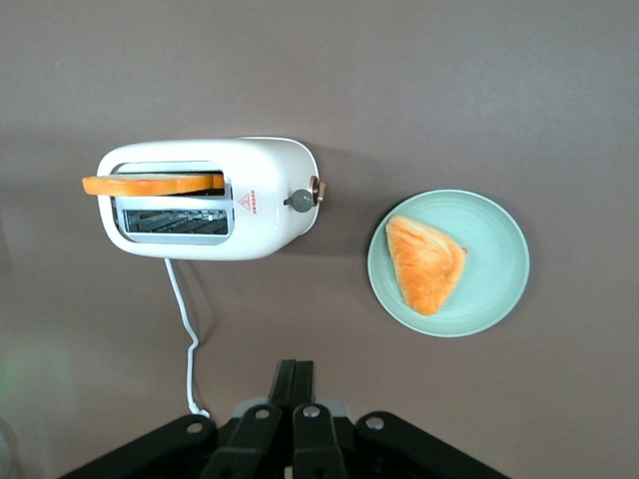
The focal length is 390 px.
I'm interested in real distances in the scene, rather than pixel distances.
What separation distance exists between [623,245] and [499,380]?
0.237 meters

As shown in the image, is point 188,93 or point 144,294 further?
point 144,294

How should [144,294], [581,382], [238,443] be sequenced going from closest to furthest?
1. [238,443]
2. [581,382]
3. [144,294]

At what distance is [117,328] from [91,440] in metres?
0.272

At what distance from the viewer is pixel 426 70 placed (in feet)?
1.555

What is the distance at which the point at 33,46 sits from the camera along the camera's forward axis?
1.948ft

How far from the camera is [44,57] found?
594mm

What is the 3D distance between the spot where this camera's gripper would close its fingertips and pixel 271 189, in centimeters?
26.3

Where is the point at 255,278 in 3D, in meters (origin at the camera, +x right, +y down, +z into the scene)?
(-0.106, 0.059, 0.594)

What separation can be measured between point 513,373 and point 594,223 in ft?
0.749

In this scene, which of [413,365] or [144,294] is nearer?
[413,365]

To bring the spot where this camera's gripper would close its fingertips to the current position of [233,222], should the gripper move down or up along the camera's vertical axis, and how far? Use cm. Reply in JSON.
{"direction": "up", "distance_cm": 7.3}

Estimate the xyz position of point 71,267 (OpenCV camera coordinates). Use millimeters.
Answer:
(-446, 48, 674)

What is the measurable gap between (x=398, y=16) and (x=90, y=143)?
1.642 ft

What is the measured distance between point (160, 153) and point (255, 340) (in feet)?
1.107

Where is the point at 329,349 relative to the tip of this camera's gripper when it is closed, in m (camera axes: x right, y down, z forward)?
(0.019, 0.115, 0.437)

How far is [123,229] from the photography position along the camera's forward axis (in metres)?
0.445

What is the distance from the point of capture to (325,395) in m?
0.612

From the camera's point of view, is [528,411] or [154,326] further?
[154,326]

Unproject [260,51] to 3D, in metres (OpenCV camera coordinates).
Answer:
(-0.086, -0.256, 0.516)

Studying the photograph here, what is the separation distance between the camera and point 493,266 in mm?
499

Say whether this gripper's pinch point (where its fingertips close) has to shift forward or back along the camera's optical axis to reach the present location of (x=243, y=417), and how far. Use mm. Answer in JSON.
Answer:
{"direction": "back", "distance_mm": 52}

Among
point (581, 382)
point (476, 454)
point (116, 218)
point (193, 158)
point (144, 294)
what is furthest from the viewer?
point (144, 294)

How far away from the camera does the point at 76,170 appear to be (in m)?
0.626

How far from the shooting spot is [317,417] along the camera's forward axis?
10.5 cm

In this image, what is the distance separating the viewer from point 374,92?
49.4 centimetres

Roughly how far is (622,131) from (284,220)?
40.3 cm
